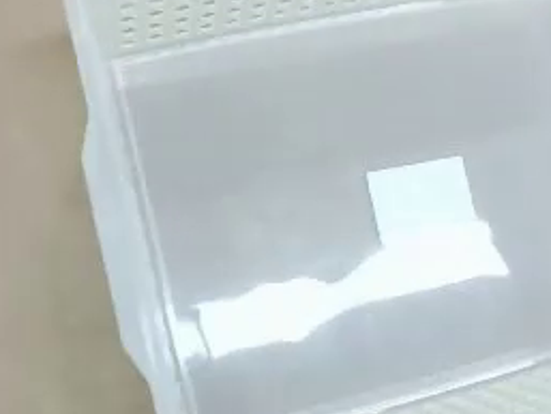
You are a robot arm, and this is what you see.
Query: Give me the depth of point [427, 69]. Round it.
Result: 38cm.
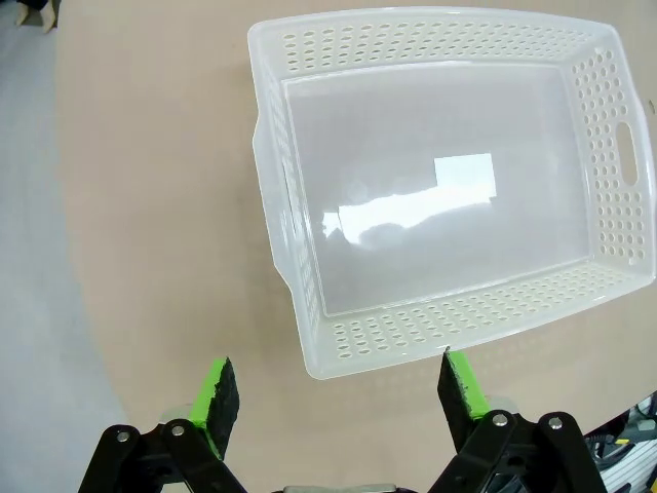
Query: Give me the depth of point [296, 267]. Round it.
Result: 21cm.
